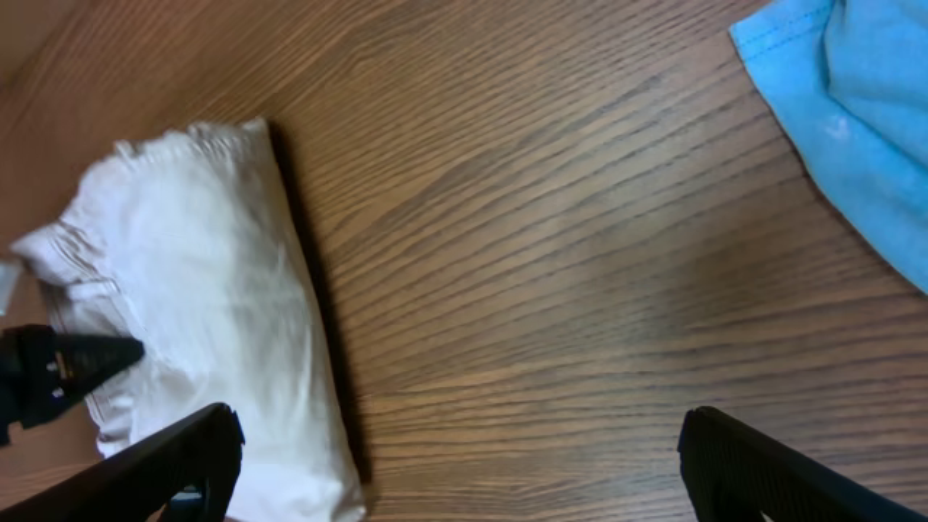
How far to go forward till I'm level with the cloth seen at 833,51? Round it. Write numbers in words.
thirteen centimetres
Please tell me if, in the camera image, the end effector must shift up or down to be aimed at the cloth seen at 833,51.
up
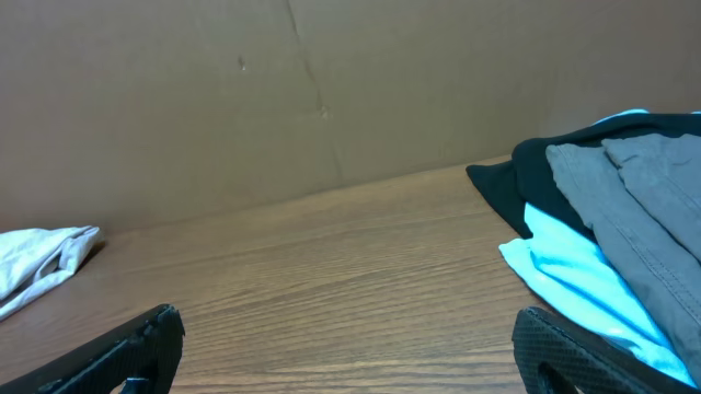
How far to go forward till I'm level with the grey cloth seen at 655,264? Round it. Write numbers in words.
fifteen centimetres
